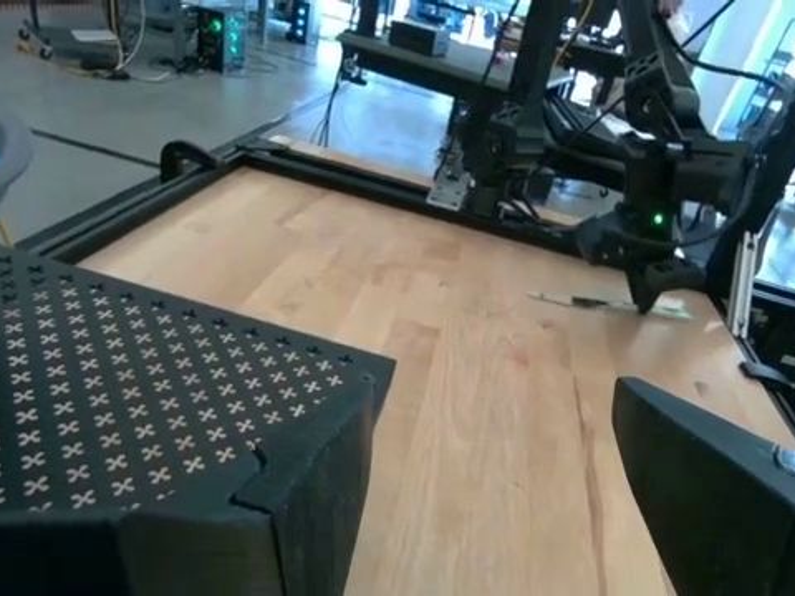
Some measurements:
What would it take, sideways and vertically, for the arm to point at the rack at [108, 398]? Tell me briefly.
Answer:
About 14.1 cm to the left and 5.1 cm down.
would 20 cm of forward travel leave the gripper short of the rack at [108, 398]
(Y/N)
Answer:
N
